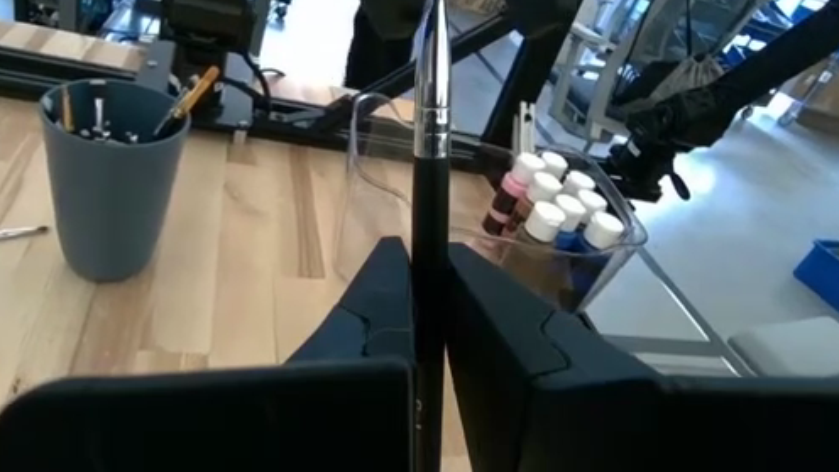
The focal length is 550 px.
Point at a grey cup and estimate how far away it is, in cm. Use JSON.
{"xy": [110, 178], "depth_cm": 32.3}
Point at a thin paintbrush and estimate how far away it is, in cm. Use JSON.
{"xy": [433, 54], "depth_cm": 9.0}
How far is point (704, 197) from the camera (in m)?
3.234
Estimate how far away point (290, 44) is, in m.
3.118
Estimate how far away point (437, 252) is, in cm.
9.5
